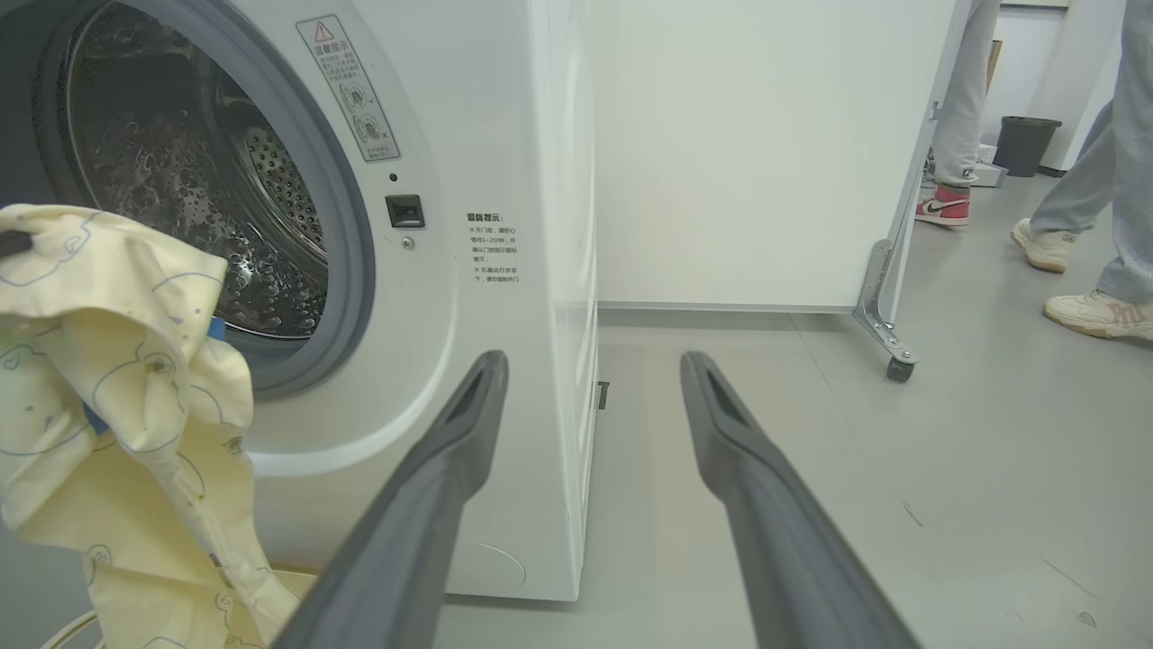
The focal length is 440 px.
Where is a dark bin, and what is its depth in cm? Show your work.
Position in the image: (1027, 145)
Opposite edges: (1019, 175), (1032, 118)
Size in the image = sqrt((1032 - 1019)**2 + (175 - 118)**2) = 58 px
Actual size ~ 27.8 cm
Depth = focal length * actual size / size in the image = 440 * 27.8 / 58 = 210.9 cm
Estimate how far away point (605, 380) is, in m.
0.920
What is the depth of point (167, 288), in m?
0.259
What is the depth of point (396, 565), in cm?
6.2
